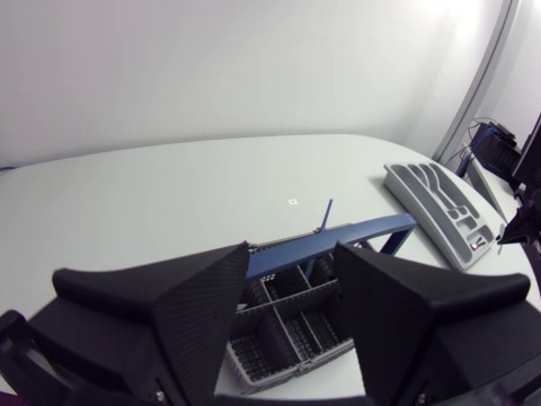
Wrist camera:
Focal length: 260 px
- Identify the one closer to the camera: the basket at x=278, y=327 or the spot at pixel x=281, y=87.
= basket at x=278, y=327
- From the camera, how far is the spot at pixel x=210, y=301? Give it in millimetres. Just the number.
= 73
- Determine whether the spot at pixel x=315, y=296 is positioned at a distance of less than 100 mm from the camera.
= no
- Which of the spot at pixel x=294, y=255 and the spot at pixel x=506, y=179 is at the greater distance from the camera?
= spot at pixel x=506, y=179
